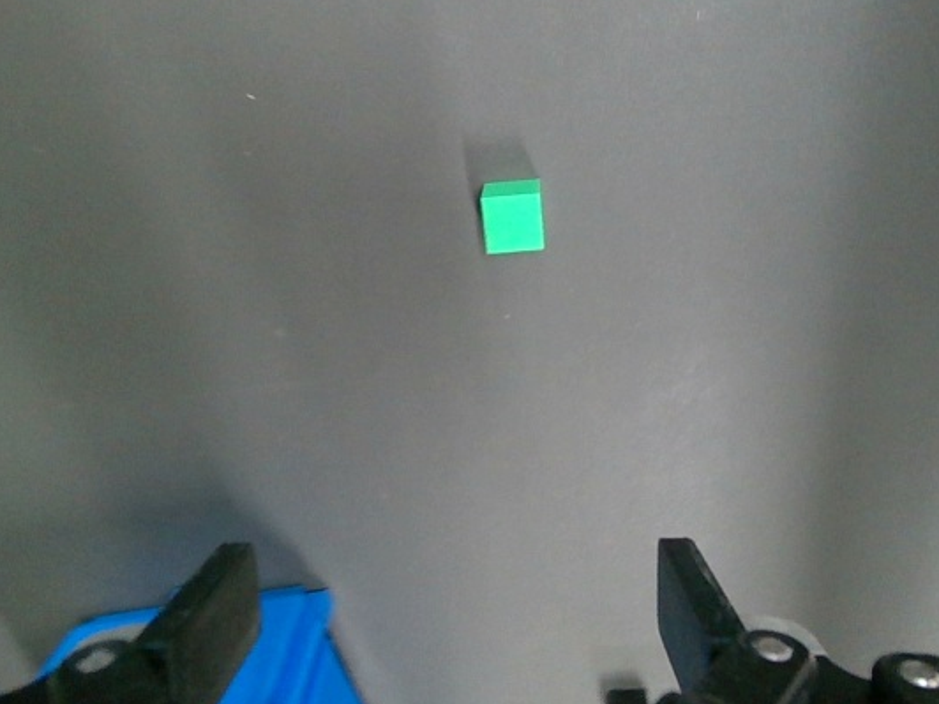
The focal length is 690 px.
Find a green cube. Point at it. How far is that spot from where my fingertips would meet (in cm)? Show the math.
Where the fingertips would meet: at (460, 585), depth ≈ 16.4 cm
Green cube: at (510, 203), depth ≈ 40.4 cm
Ahead = object depth - fingertip depth = 40.4 - 16.4 = 24.0 cm
Right of the fingertips ≈ 1.5 cm
Down from the fingertips ≈ -13.5 cm
Straight-line distance = √(ahead² + right² + down²) = √(24.0² + 1.5² + (-13.5)²) = 27.6 cm
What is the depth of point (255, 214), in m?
0.442
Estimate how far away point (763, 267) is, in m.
0.448
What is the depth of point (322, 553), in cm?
57.1
